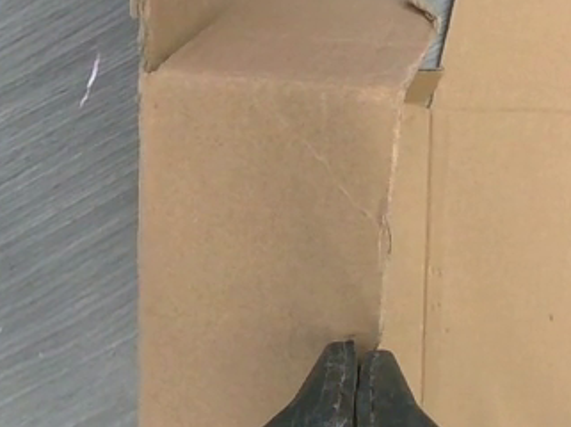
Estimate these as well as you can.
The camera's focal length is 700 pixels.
Determine whether the spot at (356, 410) is positioned at a distance of less than 2 inches from the camera.
no
In this picture, how far from the camera is the spot at (196, 146)?
5.6 inches
How far off is the spot at (458, 232) from whoever took this picture?
13.4 inches
Give the depth of the spot at (541, 9) relative to the camera.
12.9 inches
Judging from the image, how far is the spot at (196, 146) from the spot at (121, 365)?
9.2 inches
what depth is the spot at (96, 376) at
13.8 inches
